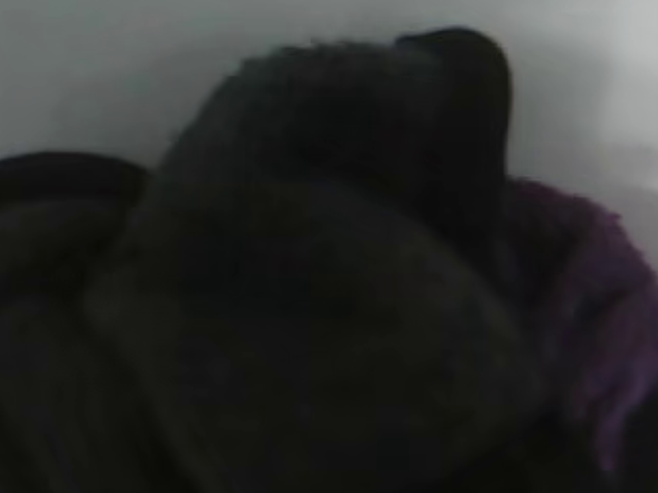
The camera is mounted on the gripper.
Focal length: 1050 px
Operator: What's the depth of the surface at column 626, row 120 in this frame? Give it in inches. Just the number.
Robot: 5.2
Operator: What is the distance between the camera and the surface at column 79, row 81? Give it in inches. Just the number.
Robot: 5.4
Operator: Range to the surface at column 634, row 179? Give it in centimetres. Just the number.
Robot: 13.5
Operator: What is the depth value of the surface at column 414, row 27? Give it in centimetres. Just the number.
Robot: 13.1
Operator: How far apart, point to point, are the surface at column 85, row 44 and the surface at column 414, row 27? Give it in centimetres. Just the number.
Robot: 4.1
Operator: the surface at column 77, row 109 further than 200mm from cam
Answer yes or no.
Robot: No.
